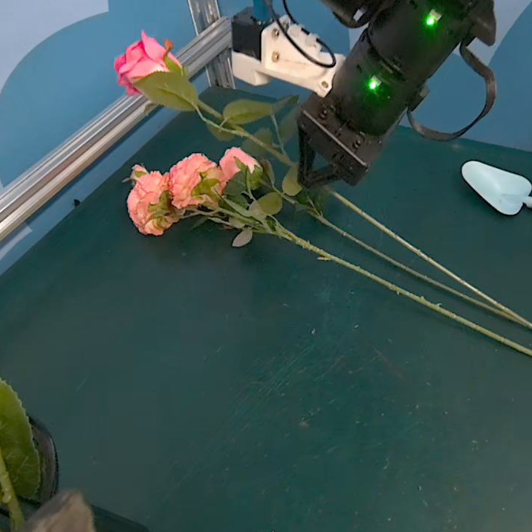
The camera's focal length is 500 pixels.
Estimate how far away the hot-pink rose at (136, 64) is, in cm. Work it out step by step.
Physical size: about 5.1 cm
Edge pixels: (118, 77), (170, 42)
Size in the image = sqrt((170 - 118)^2 + (77 - 42)^2) = 63 px
Depth = focal length * physical size / size in the image = 500 * 5.1 / 63 = 40.5 cm
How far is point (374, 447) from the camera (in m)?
0.439
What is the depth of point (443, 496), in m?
0.411
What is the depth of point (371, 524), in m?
0.400
